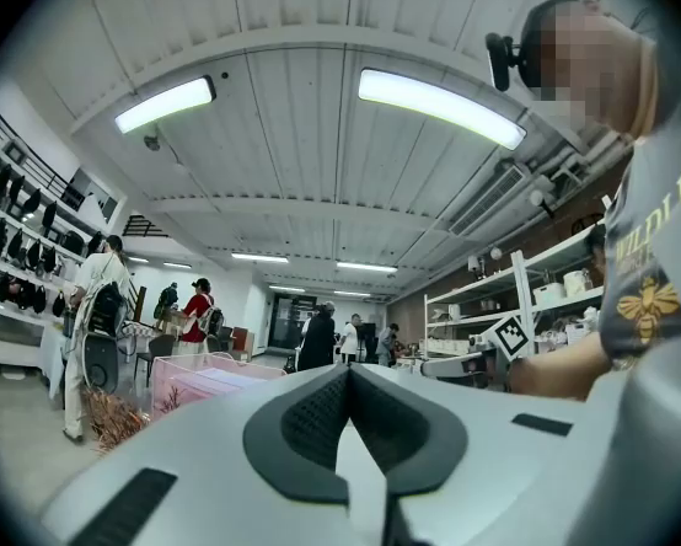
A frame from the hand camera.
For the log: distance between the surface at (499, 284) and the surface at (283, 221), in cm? 324.2 centimetres
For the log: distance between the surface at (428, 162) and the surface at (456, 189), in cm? 56.9 centimetres
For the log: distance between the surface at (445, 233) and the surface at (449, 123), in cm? 152.8 centimetres
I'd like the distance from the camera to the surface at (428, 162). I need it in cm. 164.4 centimetres
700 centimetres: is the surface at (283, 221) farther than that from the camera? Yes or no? no
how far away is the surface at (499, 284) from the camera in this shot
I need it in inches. 70.6 inches
